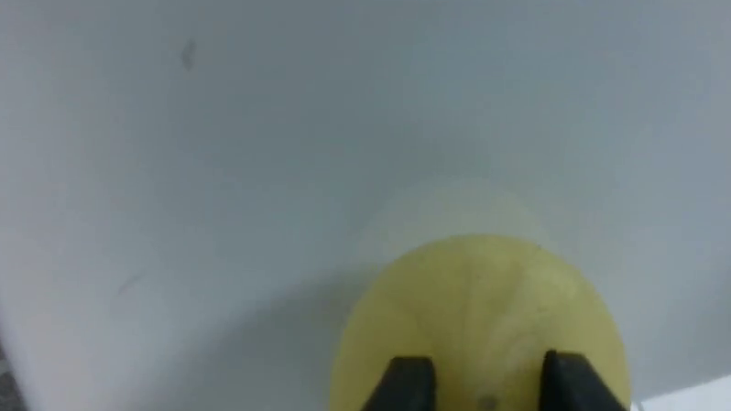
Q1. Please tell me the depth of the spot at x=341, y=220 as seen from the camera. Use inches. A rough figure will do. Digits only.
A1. 6

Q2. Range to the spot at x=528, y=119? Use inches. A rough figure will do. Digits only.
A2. 6

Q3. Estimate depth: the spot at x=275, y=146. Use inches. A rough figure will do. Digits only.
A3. 6

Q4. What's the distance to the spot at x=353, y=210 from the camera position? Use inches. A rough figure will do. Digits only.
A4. 6

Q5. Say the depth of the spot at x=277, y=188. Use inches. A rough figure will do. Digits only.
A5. 6

